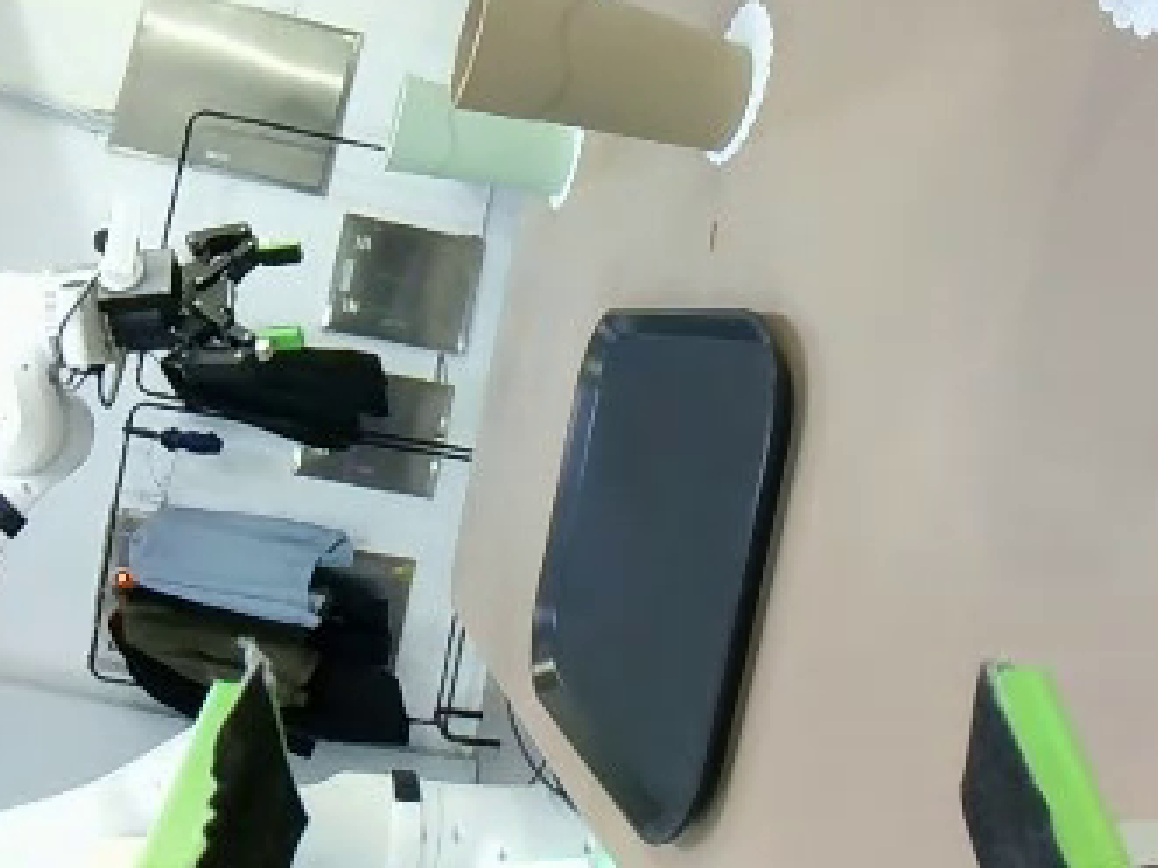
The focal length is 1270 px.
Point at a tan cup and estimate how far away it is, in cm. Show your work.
Position in the image: (551, 50)
Edges: (589, 128), (621, 2)
Size in the image = √((621 − 589)² + (128 − 2)²) = 130 px
Actual size ≈ 7.1 cm
Distance from the camera = focal length × actual size / size in the image = 1270 × 7.1 / 130 = 69.4 cm
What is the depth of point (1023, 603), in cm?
37.4
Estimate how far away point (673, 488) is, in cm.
68.4
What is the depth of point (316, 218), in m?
4.399
